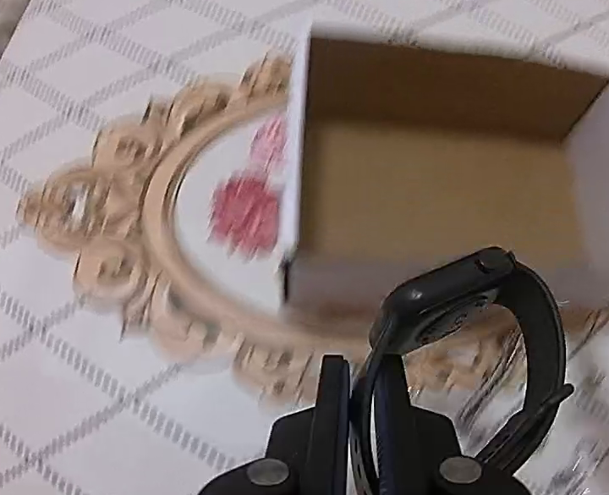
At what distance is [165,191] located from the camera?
27.8cm

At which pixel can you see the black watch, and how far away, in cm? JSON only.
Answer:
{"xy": [487, 327], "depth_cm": 25.7}

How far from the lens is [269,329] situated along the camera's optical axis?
253 mm

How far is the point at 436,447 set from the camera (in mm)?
84

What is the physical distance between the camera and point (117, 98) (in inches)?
11.81

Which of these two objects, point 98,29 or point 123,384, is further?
point 98,29

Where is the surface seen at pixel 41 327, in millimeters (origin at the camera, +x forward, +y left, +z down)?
(246, 139, 42)

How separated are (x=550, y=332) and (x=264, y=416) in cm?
15.2

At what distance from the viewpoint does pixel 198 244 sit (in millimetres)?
268

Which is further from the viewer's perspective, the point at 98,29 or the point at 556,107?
the point at 98,29

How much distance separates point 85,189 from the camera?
27.6cm

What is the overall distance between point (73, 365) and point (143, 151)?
0.12 meters

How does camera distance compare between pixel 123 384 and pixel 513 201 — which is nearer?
pixel 123 384

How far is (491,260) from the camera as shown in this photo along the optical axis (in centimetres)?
12.1

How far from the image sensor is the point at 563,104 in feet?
0.88

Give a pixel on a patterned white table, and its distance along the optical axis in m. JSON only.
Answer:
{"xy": [31, 379], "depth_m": 0.235}

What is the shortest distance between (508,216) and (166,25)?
0.26m

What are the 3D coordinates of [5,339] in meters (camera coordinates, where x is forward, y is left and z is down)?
(0.242, 0.161, 0.049)

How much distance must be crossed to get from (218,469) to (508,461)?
0.15 metres
